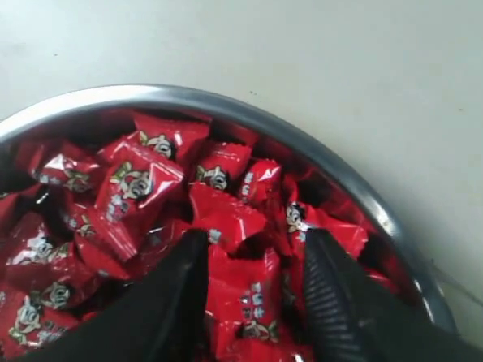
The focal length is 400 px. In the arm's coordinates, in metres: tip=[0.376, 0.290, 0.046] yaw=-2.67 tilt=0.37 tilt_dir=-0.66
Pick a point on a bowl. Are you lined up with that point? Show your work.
Bowl: pixel (71, 114)
Where the gripper would land: (271, 226)
Gap right in the image ≈ -0.078 m
Gap up in the image ≈ 0.043 m
Image right, in the arm's axes = (cos(yaw), sin(yaw)) = (cos(-2.67), sin(-2.67)) = (-0.891, -0.454)
Image up, in the arm's axes = (-sin(yaw), cos(yaw)) = (0.454, -0.891)
Move = gap right × image right + gap up × image up = -0.078 × (-0.891, -0.454) + 0.043 × (0.454, -0.891) = (0.089, -0.003) m
New position = tip + move = (0.376, 0.290) + (0.089, -0.003) = (0.465, 0.287) m
Length of the move = √(0.089² + (-0.003)²) = 0.089 m
Lined up (within 0.02 m)? 0.089 ≥ 0.02, so no
